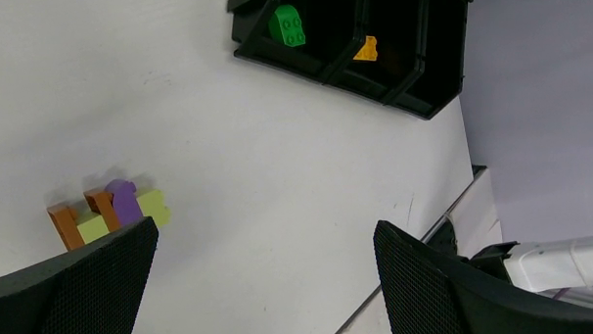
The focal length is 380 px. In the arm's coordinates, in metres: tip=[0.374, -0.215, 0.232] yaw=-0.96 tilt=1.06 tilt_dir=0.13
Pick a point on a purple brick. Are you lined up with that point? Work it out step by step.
Purple brick: pixel (126, 207)
Where the gripper would land if lowered straight down: (115, 201)
Offset right in the picture ≈ 0.008 m
Offset up in the picture ≈ -0.004 m
Picture right, in the arm's axes = (cos(yaw), sin(yaw)) = (cos(-0.96), sin(-0.96)) = (0.574, -0.819)
Picture up, in the arm's axes = (-sin(yaw), cos(yaw)) = (0.819, 0.574)
Move = offset right · picture right + offset up · picture up = 0.008 · (0.574, -0.819) + (-0.004) · (0.819, 0.574) = (0.001, -0.009) m
New position = tip + move = (0.374, -0.215) + (0.001, -0.009) = (0.375, -0.224) m
Length of the move = √(0.001² + (-0.009)²) = 0.009 m
Lined up (within 0.02 m)? 0.009 < 0.02, so yes
